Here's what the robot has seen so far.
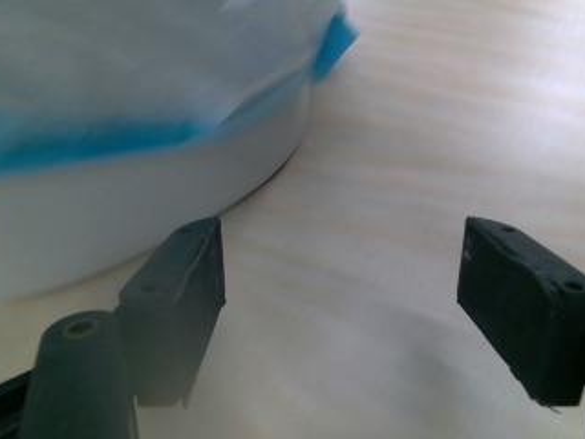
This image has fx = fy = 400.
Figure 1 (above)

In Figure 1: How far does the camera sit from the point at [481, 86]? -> Roughly 19.7 centimeters.
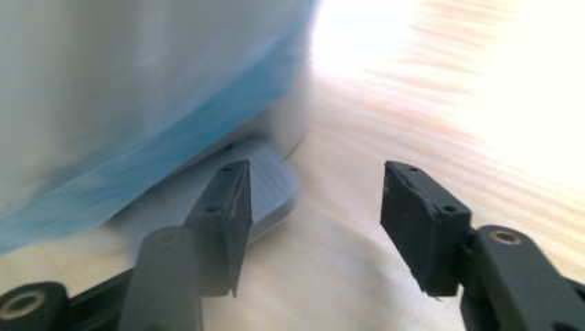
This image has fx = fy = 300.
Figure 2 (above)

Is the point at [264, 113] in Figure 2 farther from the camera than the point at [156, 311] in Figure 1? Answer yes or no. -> Yes.
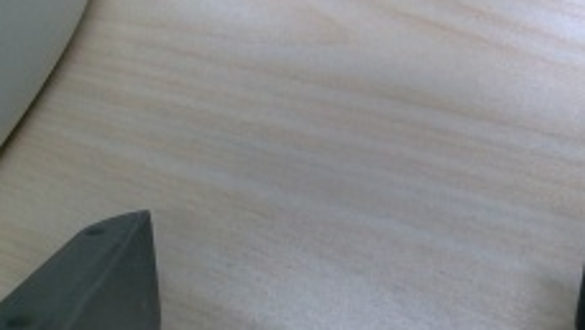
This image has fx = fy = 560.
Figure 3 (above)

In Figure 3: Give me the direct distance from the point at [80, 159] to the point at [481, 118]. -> Roughly 10.0 centimeters.
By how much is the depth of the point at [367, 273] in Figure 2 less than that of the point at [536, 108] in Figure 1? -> 4.8 centimeters.
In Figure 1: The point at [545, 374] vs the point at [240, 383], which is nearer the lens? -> The point at [545, 374].
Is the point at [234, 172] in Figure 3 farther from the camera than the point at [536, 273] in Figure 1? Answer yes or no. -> Yes.
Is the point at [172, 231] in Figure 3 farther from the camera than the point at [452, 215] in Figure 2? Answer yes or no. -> Yes.
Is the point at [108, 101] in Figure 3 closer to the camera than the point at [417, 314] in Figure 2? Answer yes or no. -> No.
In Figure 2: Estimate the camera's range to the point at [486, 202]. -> Roughly 14.9 centimeters.
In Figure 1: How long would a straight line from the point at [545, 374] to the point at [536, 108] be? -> Roughly 15.9 centimeters.
